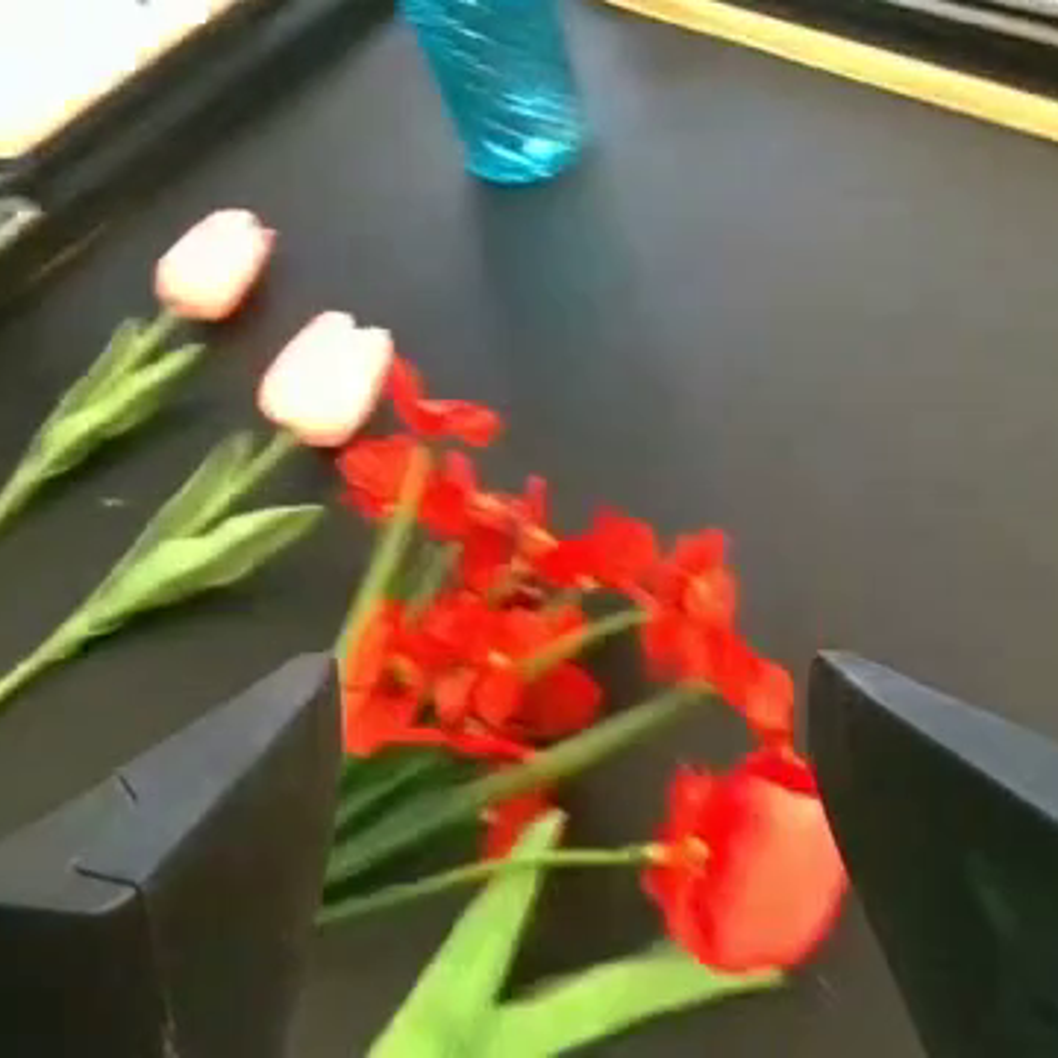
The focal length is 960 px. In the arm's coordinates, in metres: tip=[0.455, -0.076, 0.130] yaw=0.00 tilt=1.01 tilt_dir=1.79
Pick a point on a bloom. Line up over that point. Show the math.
Bloom: pixel (745, 880)
Going straight down, the gripper lands at: (728, 905)
Error right in the picture ≈ 0.004 m
Error up in the picture ≈ 0.005 m
Picture right, in the arm's axes = (cos(yaw), sin(yaw)) = (cos(0.00), sin(0.00)) = (1.000, 0.000)
Picture up, in the arm's axes = (-sin(yaw), cos(yaw)) = (0.000, 1.000)
Move = error right * picture right + error up * picture up = 0.004 * (1.000, 0.000) + 0.005 * (0.000, 1.000) = (0.004, 0.005) m
Goal = tip + move = (0.455, -0.076) + (0.004, 0.005) = (0.459, -0.071) m
Length of the move = sqrt(0.004^2 + 0.005^2) = 0.006 m
Lined up already (within 0.02 m)? 0.006 < 0.02, so yes
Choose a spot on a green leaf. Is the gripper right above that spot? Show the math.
Green leaf: pixel (589, 1003)
Going straight down, the gripper lands at: (728, 905)
Error right in the picture ≈ -0.034 m
Error up in the picture ≈ -0.013 m
Picture right, in the arm's axes = (cos(yaw), sin(yaw)) = (cos(0.00), sin(0.00)) = (1.000, 0.000)
Picture up, in the arm's axes = (-sin(yaw), cos(yaw)) = (0.000, 1.000)
Move = error right * picture right + error up * picture up = -0.034 * (1.000, 0.000) + (-0.013) * (0.000, 1.000) = (-0.034, -0.013) m
Goal = tip + move = (0.455, -0.076) + (-0.034, -0.013) = (0.421, -0.089) m
Length of the move = sqrt((-0.034)^2 + (-0.013)^2) = 0.036 m
Lined up (within 0.02 m)? 0.036 >= 0.02, so no
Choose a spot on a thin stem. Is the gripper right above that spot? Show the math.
Thin stem: pixel (27, 483)
Going straight down, the gripper lands at: (728, 905)
Error right in the picture ≈ -0.243 m
Error up in the picture ≈ 0.174 m
Picture right, in the arm's axes = (cos(yaw), sin(yaw)) = (cos(0.00), sin(0.00)) = (1.000, 0.000)
Picture up, in the arm's axes = (-sin(yaw), cos(yaw)) = (0.000, 1.000)
Move = error right * picture right + error up * picture up = -0.243 * (1.000, 0.000) + 0.174 * (0.000, 1.000) = (-0.243, 0.174) m
Goal = tip + move = (0.455, -0.076) + (-0.243, 0.174) = (0.212, 0.098) m
Length of the move = sqrt((-0.243)^2 + 0.174^2) = 0.299 m
Lined up (within 0.02 m)? 0.299 >= 0.02, so no
